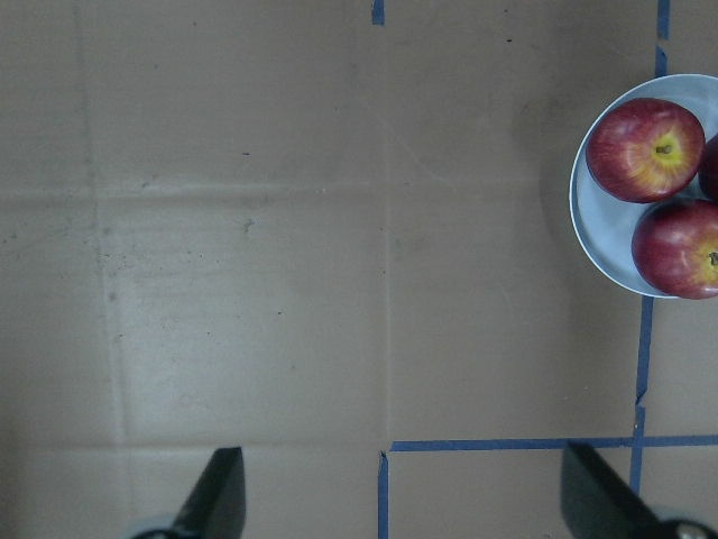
- How far from the point at (x=467, y=149) is the point at (x=476, y=235)? Use inches.
- 2.9 inches
- The point at (x=157, y=338) is how far from the camera? Use inches.
- 18.4 inches
- Calculate the distance from the point at (x=505, y=473) to the point at (x=55, y=144). Use inches.
- 19.6 inches
